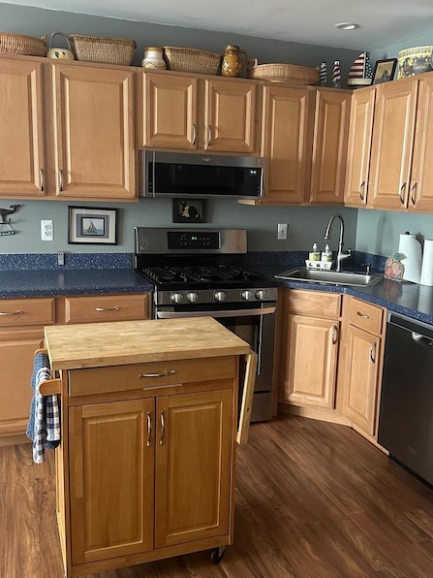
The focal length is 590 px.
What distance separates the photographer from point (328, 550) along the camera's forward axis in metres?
2.49

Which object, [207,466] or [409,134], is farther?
[409,134]

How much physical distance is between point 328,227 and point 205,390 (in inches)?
94.8

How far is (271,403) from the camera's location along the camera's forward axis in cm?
383

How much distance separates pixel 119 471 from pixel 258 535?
816 millimetres

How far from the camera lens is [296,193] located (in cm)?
404

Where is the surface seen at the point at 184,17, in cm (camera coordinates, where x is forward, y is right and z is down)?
(366, -20, -169)

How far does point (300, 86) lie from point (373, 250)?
1.34 metres

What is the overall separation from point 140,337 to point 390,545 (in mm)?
1434

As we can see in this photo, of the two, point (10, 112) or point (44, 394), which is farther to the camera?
point (10, 112)

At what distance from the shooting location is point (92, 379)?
2060 millimetres

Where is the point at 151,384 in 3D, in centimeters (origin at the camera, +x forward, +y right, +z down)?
(214, -23, 35)

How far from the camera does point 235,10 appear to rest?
11.3 ft

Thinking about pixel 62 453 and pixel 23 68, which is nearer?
pixel 62 453

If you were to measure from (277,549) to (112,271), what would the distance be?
2112mm

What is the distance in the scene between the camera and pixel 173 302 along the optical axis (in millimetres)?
3526

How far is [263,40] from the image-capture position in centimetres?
410

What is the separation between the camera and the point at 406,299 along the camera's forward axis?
127 inches

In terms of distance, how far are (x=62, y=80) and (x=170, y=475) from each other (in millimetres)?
2368

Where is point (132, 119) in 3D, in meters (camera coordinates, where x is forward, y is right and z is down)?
(3.57, -0.51, -1.02)

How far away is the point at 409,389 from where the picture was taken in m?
3.00
